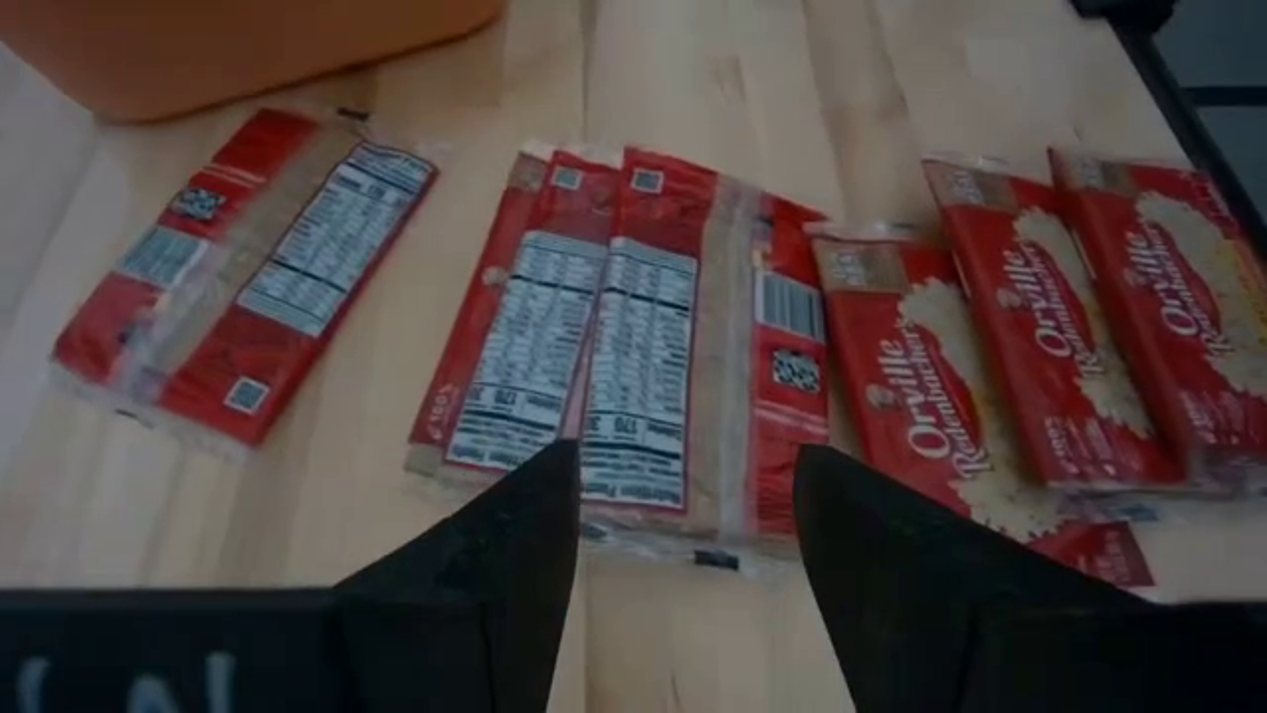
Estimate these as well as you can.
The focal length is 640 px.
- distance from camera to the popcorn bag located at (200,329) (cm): 27
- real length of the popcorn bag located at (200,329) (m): 0.17
